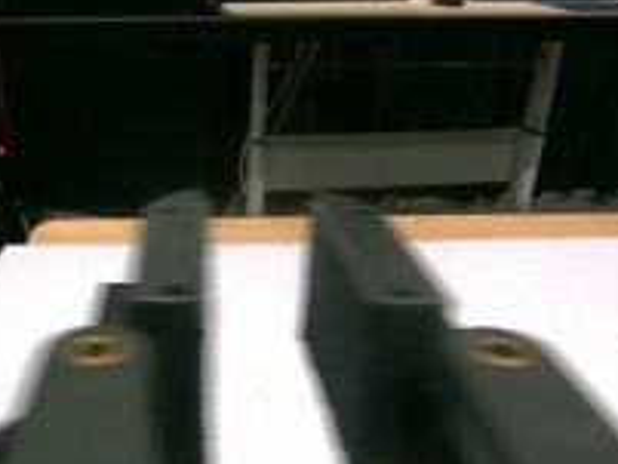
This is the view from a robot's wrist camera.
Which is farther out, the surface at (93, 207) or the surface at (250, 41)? the surface at (93, 207)
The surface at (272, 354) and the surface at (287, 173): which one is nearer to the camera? the surface at (272, 354)
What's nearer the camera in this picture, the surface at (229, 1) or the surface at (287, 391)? the surface at (287, 391)
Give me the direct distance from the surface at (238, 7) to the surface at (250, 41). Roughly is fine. roughly 0.3 metres
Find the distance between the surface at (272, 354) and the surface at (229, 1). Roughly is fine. roughly 1.3 metres
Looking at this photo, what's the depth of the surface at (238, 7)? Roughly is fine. roughly 1.4 metres
